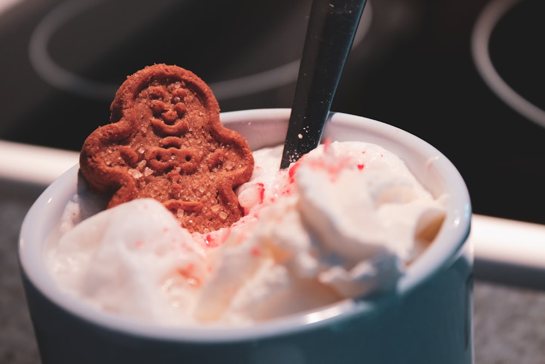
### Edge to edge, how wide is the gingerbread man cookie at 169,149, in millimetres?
35 mm wide.

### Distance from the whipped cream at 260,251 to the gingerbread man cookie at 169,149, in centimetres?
About 5.3 cm, straight-line.

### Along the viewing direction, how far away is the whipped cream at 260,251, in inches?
The whipped cream at 260,251 sits about 6.3 in away.

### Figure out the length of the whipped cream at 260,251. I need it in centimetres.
I'd say 7.3 cm.

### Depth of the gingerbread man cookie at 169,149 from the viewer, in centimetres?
I'd estimate 20.4 cm.

